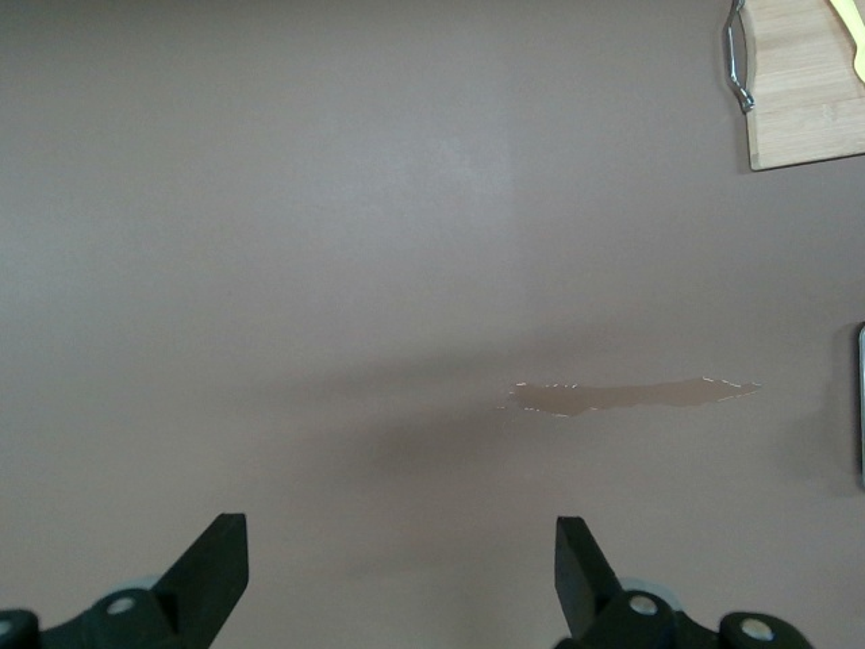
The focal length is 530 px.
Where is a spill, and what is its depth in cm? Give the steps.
Position in the image: (557, 399)
Endpoints: (514, 400), (753, 393)
Span in pixels = sqrt((753 - 514)^2 + (400 - 393)^2) = 239 px
Actual span: about 27.1 cm
Distance from the camera = focal length * actual span / span in pixels = 530 * 27.1 / 239 = 60.1 cm
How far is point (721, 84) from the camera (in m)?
0.537
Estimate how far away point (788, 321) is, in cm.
57.5
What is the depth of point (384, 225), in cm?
55.7
